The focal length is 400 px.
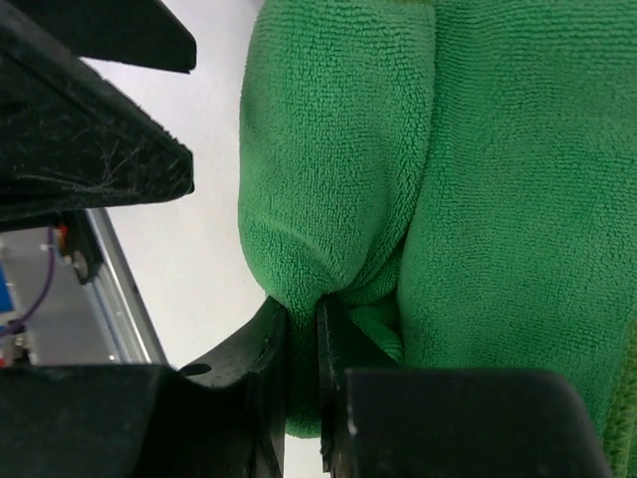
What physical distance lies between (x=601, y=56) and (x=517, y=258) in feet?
0.192

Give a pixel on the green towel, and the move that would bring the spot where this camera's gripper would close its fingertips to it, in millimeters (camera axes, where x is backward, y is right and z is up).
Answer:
(338, 199), offset (30, 11, 32)

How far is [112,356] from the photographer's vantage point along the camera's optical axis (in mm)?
410

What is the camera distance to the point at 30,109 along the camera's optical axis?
7.2 cm

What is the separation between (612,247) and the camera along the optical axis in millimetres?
108

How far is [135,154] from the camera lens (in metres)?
0.083

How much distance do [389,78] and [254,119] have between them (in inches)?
1.68

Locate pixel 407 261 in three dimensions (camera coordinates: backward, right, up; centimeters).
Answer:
(-14.1, 3.1, -0.7)

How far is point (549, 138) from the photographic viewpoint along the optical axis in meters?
0.112

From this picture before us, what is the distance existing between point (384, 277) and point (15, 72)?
12.0cm

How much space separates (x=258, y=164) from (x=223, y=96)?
11.2 centimetres

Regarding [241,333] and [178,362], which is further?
[178,362]

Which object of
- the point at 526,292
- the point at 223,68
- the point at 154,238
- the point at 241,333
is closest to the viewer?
the point at 241,333

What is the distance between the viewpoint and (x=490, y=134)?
4.75 inches

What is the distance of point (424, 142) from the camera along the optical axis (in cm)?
12.6

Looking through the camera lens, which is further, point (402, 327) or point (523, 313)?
point (402, 327)

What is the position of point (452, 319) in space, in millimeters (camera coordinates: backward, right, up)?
(-135, 45, -26)

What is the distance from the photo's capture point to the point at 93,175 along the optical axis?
0.273 feet
